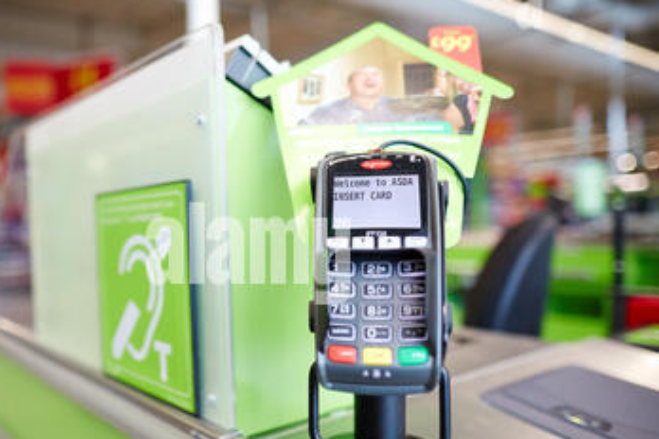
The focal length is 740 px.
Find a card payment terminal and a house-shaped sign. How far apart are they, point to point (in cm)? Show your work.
Card payment terminal: pixel (379, 273), depth ≈ 47.3 cm
House-shaped sign: pixel (379, 108), depth ≈ 56.5 cm
Offset in the image plane ≈ 12.7 cm
Depth offset = 56.5 − 47.3 = 9.2 cm
Total distance = √(offset in the image plane² + depth offset²) = √(12.7² + 9.2²) = 15.7 cm
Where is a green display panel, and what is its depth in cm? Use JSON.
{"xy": [146, 290], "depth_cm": 74.2}
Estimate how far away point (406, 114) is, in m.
0.556
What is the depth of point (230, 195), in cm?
63.2
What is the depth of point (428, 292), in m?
0.458
